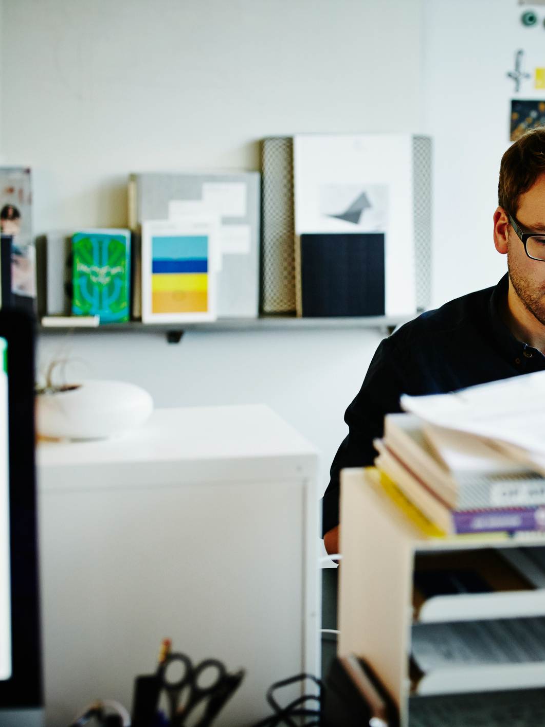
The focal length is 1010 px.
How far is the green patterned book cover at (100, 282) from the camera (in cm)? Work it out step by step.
Edges: (100, 229), (100, 322)
Actual size ≈ 25.4 cm
Apparent size = 322 - 229 = 93 px
Distance = focal length × actual size / apparent size = 1010 × 25.4 / 93 = 275.8 cm
